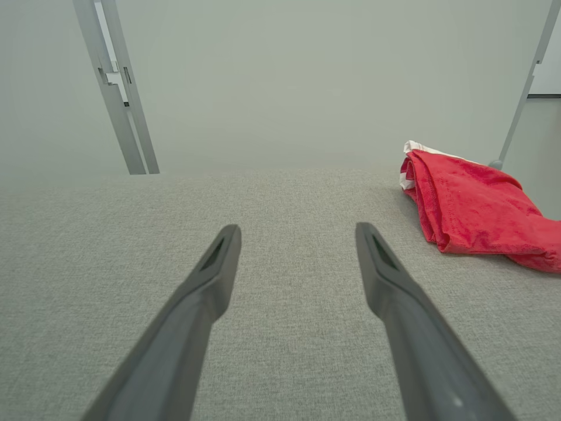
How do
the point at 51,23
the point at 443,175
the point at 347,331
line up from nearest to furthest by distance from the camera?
the point at 347,331 < the point at 443,175 < the point at 51,23

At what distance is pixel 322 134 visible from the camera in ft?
2.422

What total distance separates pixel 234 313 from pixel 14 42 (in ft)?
2.588

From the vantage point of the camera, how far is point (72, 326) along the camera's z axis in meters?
0.221

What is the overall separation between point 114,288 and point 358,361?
0.678ft

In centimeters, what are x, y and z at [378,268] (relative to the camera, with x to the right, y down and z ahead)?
(2.9, 1.7, 8.5)

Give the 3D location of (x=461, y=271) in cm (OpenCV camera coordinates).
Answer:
(16.5, 5.6, 25.9)

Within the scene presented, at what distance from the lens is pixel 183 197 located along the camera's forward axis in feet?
1.259

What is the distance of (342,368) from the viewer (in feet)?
0.628

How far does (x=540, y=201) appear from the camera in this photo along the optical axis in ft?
5.123

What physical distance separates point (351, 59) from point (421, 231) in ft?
1.637

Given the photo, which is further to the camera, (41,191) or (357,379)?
(41,191)

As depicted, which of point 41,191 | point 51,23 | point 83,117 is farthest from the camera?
point 83,117

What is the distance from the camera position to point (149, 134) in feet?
2.394

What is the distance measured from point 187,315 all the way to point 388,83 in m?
0.741

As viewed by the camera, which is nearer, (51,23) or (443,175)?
(443,175)

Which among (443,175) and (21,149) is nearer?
(443,175)

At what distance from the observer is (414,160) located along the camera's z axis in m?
0.330

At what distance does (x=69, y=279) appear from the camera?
26.1cm

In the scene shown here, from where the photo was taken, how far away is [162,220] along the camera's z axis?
13.25 inches

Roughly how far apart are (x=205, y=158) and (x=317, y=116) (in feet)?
1.002

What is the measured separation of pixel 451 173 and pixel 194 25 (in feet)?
1.924

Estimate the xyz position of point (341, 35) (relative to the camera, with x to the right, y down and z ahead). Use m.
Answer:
(0.134, -0.382, 0.625)
